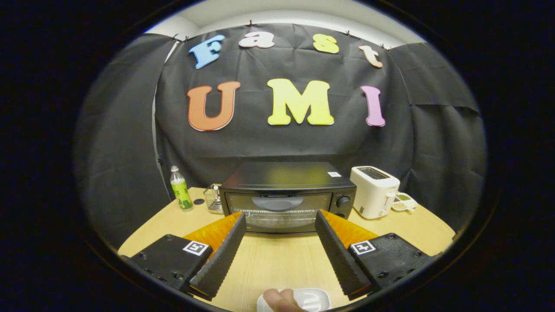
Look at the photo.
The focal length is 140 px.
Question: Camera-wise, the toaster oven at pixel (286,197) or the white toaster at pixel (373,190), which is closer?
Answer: The toaster oven.

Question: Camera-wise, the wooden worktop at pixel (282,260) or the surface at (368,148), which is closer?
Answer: The wooden worktop at pixel (282,260).

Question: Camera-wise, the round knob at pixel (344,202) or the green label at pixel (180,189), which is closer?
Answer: The round knob.

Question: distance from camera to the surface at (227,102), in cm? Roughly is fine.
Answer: About 64 centimeters.

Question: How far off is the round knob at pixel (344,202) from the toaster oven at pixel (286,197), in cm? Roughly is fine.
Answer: About 14 centimeters.

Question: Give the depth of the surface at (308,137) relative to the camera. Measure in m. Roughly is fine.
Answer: About 0.69 meters.

